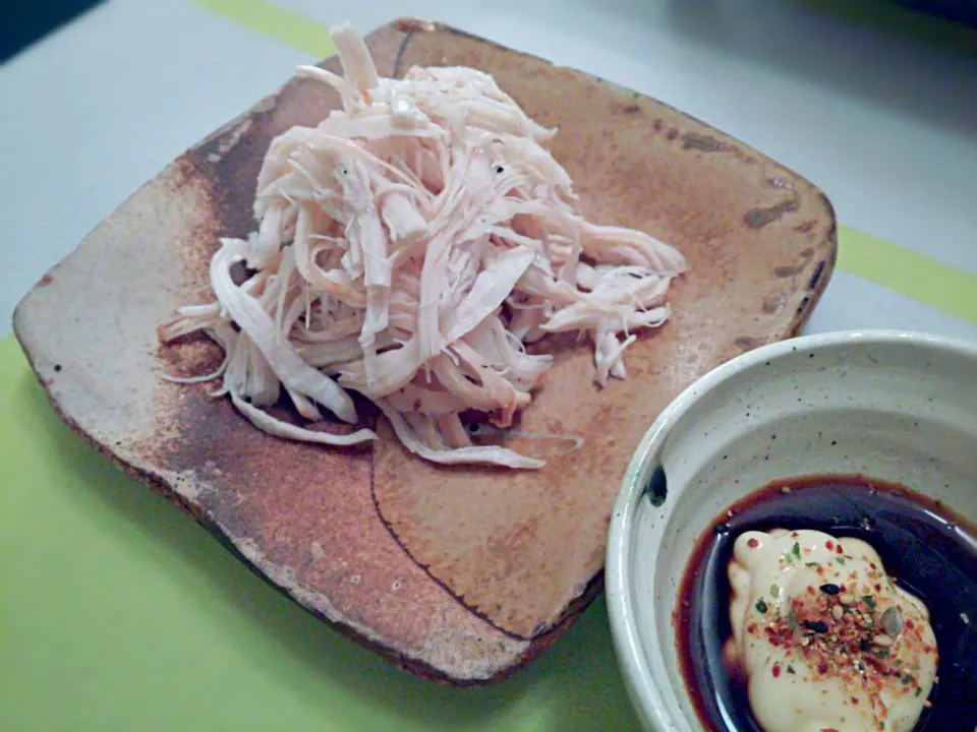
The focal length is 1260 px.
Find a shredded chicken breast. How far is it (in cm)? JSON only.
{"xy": [419, 265], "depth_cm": 31.1}
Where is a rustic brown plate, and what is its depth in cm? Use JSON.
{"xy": [393, 503], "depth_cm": 29.4}
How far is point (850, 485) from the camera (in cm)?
27.3
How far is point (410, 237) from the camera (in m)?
0.301
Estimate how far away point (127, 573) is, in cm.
30.3
